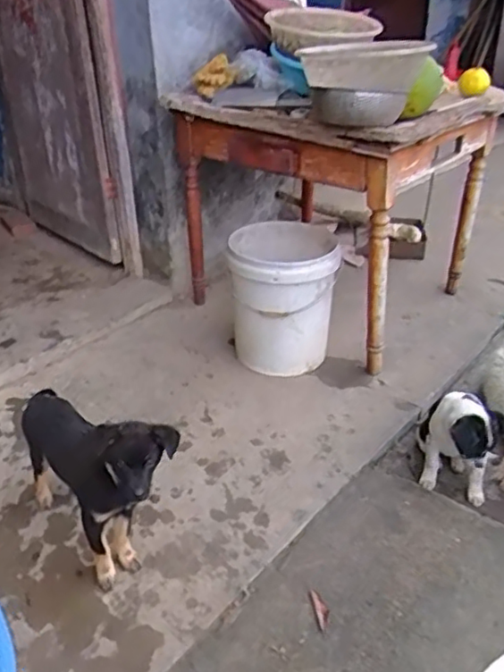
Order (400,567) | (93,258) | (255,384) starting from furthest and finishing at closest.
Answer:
(93,258) > (255,384) > (400,567)

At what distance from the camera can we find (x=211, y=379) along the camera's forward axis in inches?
72.55

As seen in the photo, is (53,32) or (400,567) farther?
(53,32)

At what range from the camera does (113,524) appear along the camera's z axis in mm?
1266

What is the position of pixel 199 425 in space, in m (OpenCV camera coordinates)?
(-0.143, 0.245, 1.678)

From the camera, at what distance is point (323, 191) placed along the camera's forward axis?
2751mm

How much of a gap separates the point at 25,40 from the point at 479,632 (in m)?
2.383

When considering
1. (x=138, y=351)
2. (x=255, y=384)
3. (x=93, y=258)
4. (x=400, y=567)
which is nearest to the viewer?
(x=400, y=567)

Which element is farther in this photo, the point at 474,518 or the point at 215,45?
the point at 215,45

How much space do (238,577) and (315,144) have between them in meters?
1.076

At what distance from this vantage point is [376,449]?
157.8cm

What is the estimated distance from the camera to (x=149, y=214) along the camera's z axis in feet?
7.289

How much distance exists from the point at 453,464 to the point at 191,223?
1.156 m

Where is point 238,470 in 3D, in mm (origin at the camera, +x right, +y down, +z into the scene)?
(-34, 330, 1511)

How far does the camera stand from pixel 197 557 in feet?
4.218

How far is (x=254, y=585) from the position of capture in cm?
123.8

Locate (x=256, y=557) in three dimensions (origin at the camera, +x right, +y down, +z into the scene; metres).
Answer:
(0.010, 0.464, 1.289)

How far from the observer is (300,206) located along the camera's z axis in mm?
2642

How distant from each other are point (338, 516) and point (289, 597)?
0.231 m

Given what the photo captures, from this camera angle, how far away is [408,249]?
2617mm

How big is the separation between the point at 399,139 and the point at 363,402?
0.701 metres

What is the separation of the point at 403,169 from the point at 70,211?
62.43 inches

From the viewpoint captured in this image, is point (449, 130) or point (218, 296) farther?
point (218, 296)
